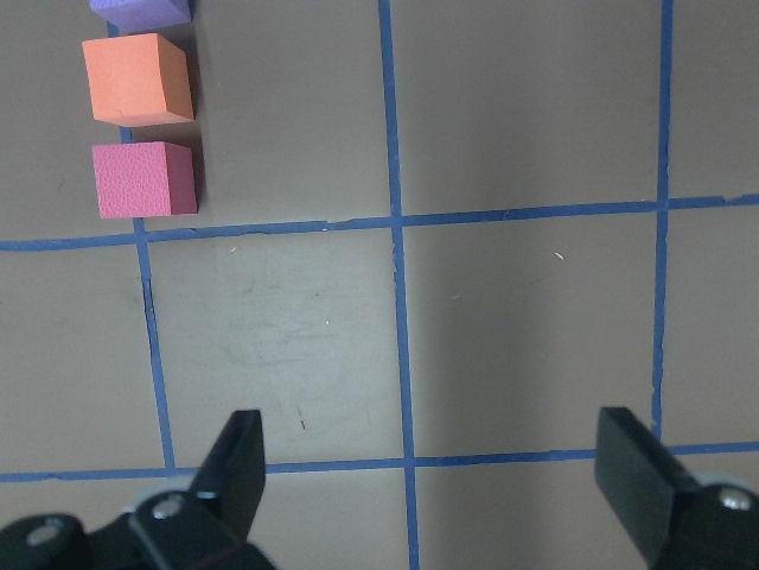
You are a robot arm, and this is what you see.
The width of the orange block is eight centimetres.
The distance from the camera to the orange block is forty-four centimetres.
